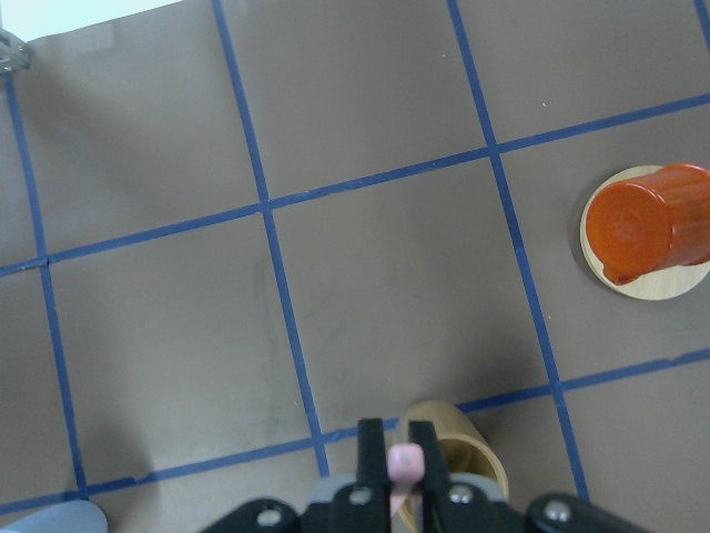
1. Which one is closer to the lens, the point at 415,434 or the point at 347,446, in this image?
the point at 415,434
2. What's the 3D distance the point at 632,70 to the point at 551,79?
8.0 centimeters
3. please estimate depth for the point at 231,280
52.4 centimeters
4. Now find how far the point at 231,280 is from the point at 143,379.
13.4 centimeters
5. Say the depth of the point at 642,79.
51.1 centimeters
